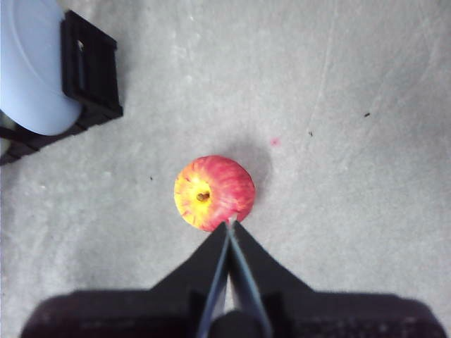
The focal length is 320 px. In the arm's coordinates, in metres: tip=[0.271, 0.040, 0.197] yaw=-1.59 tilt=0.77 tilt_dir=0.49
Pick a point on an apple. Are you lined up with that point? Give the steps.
Apple: pixel (213, 188)
Where the gripper would land if it went straight down: (314, 246)
Error right in the image: about -0.072 m
Error up in the image: about 0.049 m
Image right, in the arm's axes = (cos(yaw), sin(yaw)) = (cos(-1.59), sin(-1.59)) = (-0.019, -1.000)
Image up, in the arm's axes = (-sin(yaw), cos(yaw)) = (1.000, -0.019)
Move = error right * image right + error up * image up = -0.072 * (-0.019, -1.000) + 0.049 * (1.000, -0.019) = (0.050, 0.071) m
New position = tip + move = (0.271, 0.040) + (0.050, 0.071) = (0.321, 0.111) m
Distance to move = sqrt(0.050^2 + 0.071^2) = 0.087 m
Lined up (within 0.02 m)? 0.087 >= 0.02, so no
